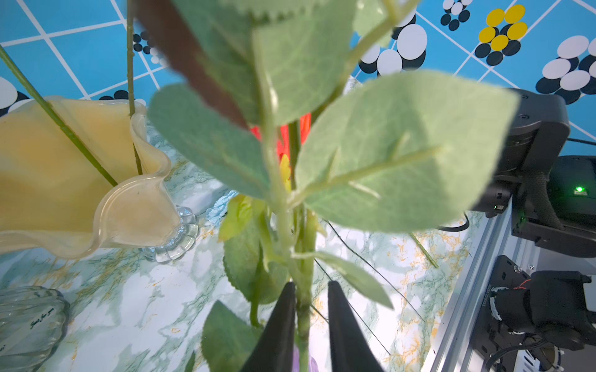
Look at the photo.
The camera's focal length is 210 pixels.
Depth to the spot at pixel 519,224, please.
Around 20.6 centimetres
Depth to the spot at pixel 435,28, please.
Around 50.4 centimetres
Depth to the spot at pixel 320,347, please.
Around 32.7 centimetres
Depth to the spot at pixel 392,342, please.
Around 34.8 centimetres
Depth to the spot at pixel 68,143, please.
Around 20.4 centimetres
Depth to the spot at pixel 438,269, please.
Around 42.0 centimetres
